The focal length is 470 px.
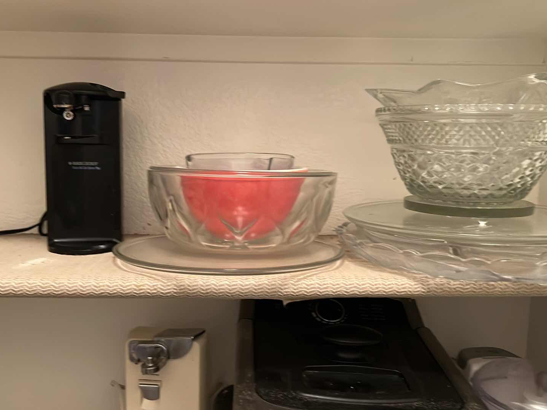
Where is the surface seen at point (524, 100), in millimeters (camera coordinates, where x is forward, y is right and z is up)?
(652, 333, 140)

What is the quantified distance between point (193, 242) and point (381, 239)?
0.23 metres

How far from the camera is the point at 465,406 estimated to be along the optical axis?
56 centimetres

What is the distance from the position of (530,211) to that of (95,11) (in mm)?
650

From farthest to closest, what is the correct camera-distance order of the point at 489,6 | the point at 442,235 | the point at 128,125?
1. the point at 128,125
2. the point at 489,6
3. the point at 442,235

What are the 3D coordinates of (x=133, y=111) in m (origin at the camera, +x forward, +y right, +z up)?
(0.78, -0.23, 0.16)

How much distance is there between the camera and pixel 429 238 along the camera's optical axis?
0.55 meters

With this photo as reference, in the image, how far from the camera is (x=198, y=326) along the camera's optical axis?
2.72ft

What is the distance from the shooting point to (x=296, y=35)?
78 centimetres

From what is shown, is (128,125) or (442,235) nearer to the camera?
(442,235)

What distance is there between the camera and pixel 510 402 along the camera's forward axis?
0.63 meters

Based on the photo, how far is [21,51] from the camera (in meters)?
0.75

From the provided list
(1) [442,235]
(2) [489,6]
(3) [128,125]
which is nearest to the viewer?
(1) [442,235]

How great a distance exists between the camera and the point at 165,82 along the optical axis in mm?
783

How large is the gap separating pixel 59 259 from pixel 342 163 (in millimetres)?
476

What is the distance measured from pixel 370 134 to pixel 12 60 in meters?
0.61

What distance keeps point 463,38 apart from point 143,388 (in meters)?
0.75

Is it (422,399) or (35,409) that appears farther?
(35,409)

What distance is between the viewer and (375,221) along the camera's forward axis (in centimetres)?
60

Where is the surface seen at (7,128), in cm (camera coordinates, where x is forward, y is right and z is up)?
(76, -44, 13)

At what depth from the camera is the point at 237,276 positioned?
0.53 meters

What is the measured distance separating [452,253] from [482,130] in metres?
0.15

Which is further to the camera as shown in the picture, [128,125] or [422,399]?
[128,125]
